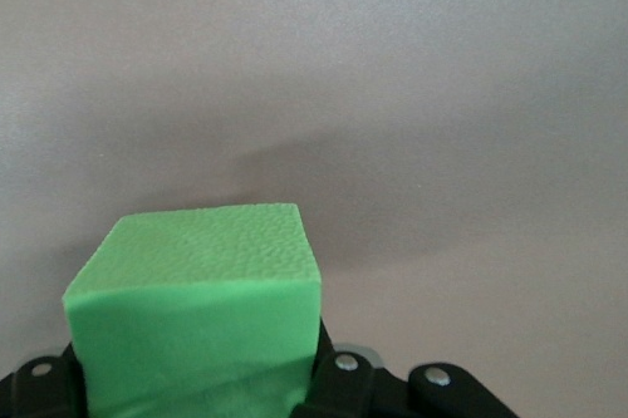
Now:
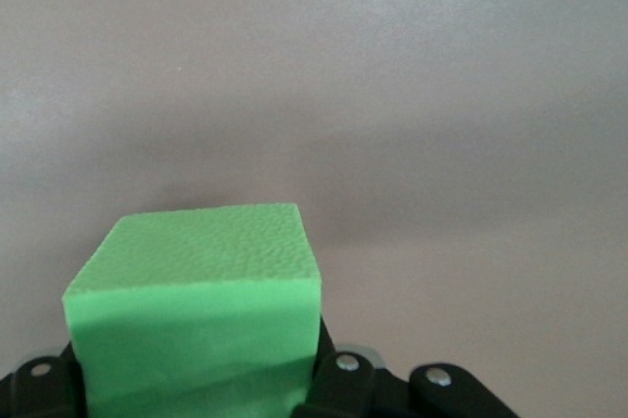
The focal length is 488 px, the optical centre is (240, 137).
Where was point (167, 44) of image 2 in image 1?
[85, 128]
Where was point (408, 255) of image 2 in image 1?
[380, 345]
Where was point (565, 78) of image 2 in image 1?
[544, 140]
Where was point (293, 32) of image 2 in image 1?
[228, 106]
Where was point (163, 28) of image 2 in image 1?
[79, 110]
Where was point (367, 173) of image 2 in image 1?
[326, 259]
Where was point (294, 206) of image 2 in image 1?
moved
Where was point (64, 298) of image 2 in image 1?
moved
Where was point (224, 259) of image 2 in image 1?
moved
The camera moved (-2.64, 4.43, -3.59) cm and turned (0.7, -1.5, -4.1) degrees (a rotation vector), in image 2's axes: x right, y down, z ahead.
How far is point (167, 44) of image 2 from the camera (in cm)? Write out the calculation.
Same point in image 1: (85, 128)
Lens distortion: small
Without the rotation = (85, 128) rotated by (-0.7, 1.5, 4.1) degrees = (100, 123)
Disparity in y = 123 − 44 = 79 px
Pixels from centre = 123 − 137 = -14 px
Depth = (focal length × move down − pixels from centre × move ahead) / disparity = (488 × 4.43 − (-14) × (-3.59)) / 79 = (2161.84 − 50.26) / 79 = 2111.58 / 79 = 26.7 cm
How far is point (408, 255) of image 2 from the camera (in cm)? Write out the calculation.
Same point in image 1: (380, 345)
Lens distortion: small
Without the rotation = (380, 345) rotated by (-0.7, 1.5, 4.1) degrees = (379, 364)
Disparity in y = 364 − 255 = 109 px
Pixels from centre = 364 − 137 = 227 px
Depth = (focal length × move down − pixels from centre × move ahead) / disparity = (488 × 4.43 − 227 × (-3.59)) / 109 = (2161.84 − (-814.93)) / 109 = 2976.77 / 109 = 27.3 cm
